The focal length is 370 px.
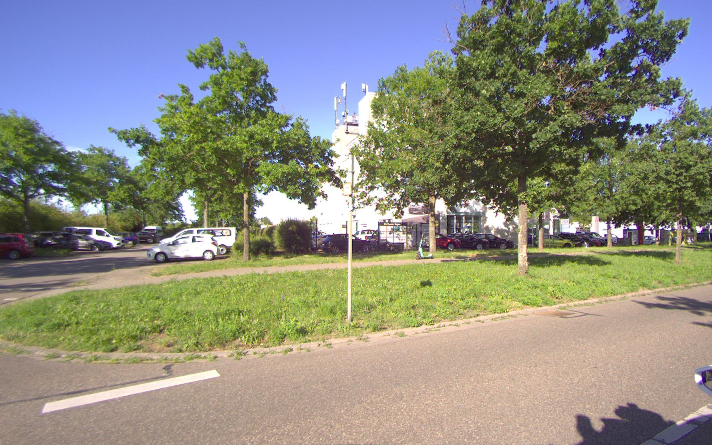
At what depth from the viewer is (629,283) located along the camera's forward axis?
33.3ft

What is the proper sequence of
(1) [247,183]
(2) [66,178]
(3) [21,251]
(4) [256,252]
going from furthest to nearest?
(2) [66,178], (3) [21,251], (4) [256,252], (1) [247,183]

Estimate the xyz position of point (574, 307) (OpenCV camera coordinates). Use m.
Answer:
(4.50, 1.65, 7.61)

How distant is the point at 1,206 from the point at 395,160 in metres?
30.2

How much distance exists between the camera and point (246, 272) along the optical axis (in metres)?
11.8

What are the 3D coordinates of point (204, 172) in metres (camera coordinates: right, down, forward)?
(-7.11, -2.35, 16.87)

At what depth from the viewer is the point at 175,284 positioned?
30.4 ft

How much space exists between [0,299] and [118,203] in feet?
126

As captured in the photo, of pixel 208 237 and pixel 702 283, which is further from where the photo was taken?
pixel 208 237

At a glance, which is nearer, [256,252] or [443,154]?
[443,154]

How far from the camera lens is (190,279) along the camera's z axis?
410 inches

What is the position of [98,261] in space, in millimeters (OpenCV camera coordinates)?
(-13766, 1833, 19283)

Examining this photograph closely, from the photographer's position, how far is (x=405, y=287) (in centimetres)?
878

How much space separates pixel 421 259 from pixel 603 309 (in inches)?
423

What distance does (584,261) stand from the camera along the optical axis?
54.8 feet

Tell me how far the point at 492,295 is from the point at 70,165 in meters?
32.3

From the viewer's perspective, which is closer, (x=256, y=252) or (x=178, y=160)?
(x=178, y=160)

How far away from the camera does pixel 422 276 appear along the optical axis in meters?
11.6

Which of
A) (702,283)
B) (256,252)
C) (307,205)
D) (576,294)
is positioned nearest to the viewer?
(576,294)

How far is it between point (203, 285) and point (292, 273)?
10.4ft

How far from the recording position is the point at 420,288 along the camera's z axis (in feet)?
30.2

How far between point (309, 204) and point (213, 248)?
22.7 ft

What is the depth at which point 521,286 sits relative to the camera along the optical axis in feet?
30.9
